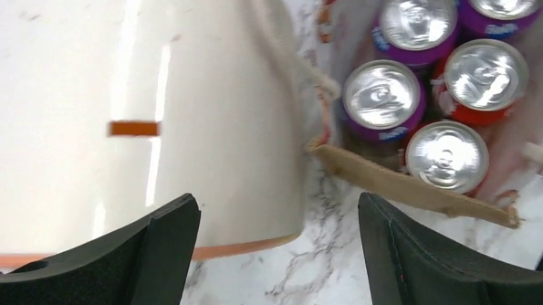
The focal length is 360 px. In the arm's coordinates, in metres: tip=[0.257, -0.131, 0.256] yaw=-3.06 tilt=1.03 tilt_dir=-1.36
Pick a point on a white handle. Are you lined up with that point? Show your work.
White handle: pixel (290, 62)
Spot straight below the gripper: (334, 205)
Error right in the picture: about -0.005 m
Error up in the picture: about 0.082 m
Picture right, in the arm's axes = (cos(yaw), sin(yaw)) = (cos(-3.06), sin(-3.06)) = (-0.997, -0.082)
Picture up, in the arm's axes = (-sin(yaw), cos(yaw)) = (0.082, -0.997)
Move = error right * picture right + error up * picture up = -0.005 * (-0.997, -0.082) + 0.082 * (0.082, -0.997) = (0.012, -0.081) m
Target = tip + move = (0.257, -0.131) + (0.012, -0.081) = (0.269, -0.212) m
Length of the move = sqrt(0.012^2 + (-0.081)^2) = 0.082 m
Lined up (within 0.02 m)? 0.082 >= 0.02, so no
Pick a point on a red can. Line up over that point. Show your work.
Red can: pixel (479, 83)
Spot straight below the gripper: (334, 205)
Error right in the picture: about 0.117 m
Error up in the picture: about 0.085 m
Picture right, in the arm's axes = (cos(yaw), sin(yaw)) = (cos(-3.06), sin(-3.06)) = (-0.997, -0.082)
Picture up, in the arm's axes = (-sin(yaw), cos(yaw)) = (0.082, -0.997)
Move = error right * picture right + error up * picture up = 0.117 * (-0.997, -0.082) + 0.085 * (0.082, -0.997) = (-0.110, -0.094) m
Target = tip + move = (0.257, -0.131) + (-0.110, -0.094) = (0.147, -0.225) m
Length of the move = sqrt((-0.110)^2 + (-0.094)^2) = 0.145 m
Already lined up (within 0.02 m)? 0.145 >= 0.02, so no
